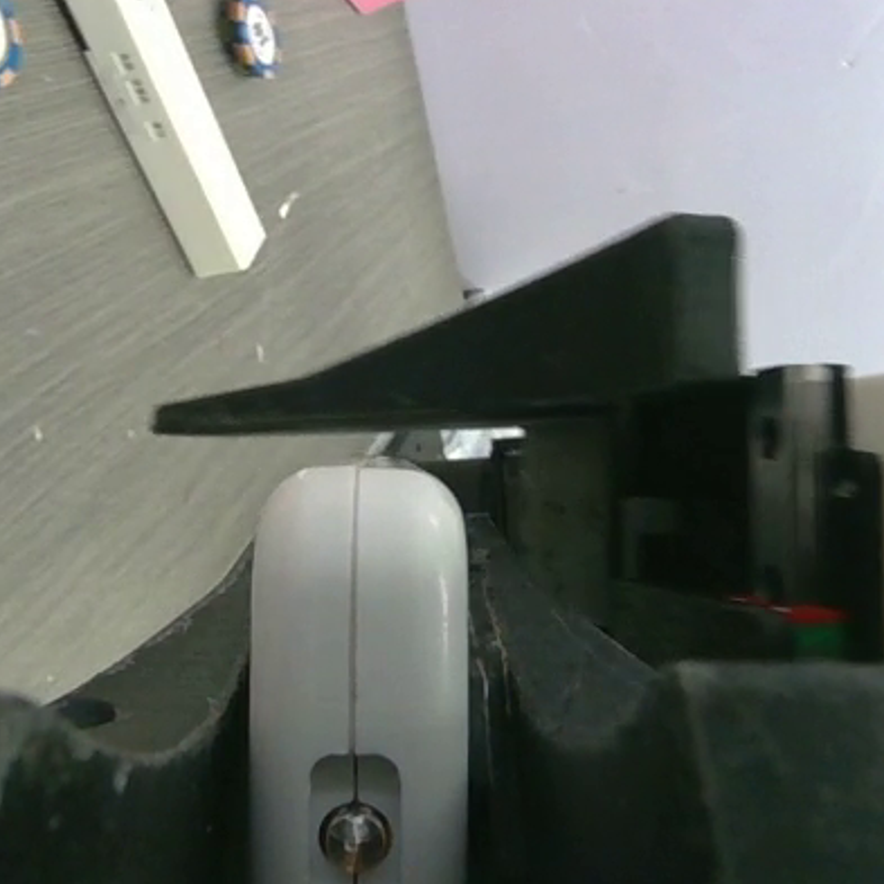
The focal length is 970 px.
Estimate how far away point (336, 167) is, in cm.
57.3
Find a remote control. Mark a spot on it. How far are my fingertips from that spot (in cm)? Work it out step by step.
Where the fingertips would meet: pixel (384, 520), depth ≈ 14.9 cm
Remote control: pixel (145, 79), depth ≈ 35.4 cm
Ahead = object depth - fingertip depth = 35.4 - 14.9 = 20.5 cm
Right of the fingertips ≈ -9.2 cm
Down from the fingertips ≈ -13.6 cm
Straight-line distance = √(ahead² + right² + down²) = √(20.5² + (-9.2)² + (-13.6)²) = 26.3 cm
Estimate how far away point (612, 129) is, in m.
0.756
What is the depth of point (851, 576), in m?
0.132
